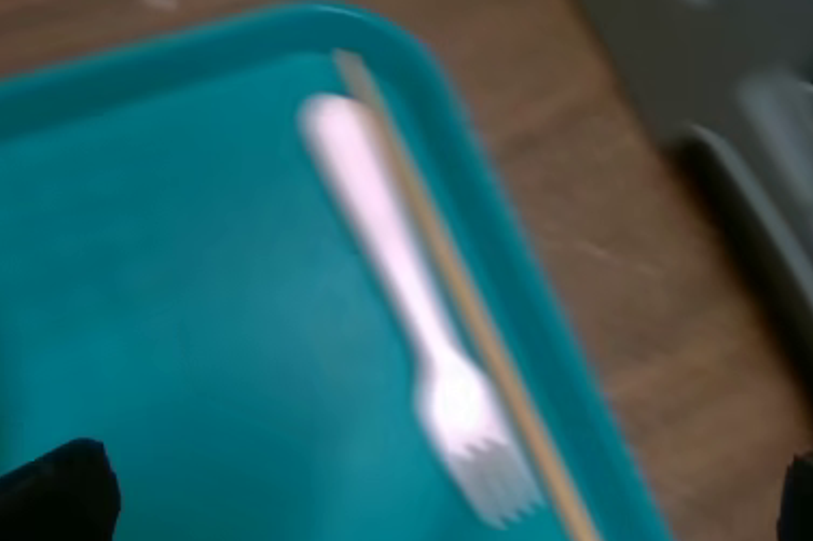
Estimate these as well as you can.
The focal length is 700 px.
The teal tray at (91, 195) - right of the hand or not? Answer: no
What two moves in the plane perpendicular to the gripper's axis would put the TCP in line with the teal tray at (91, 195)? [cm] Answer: left by 12.1, then down by 2.1
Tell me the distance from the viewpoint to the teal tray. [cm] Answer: 23.6
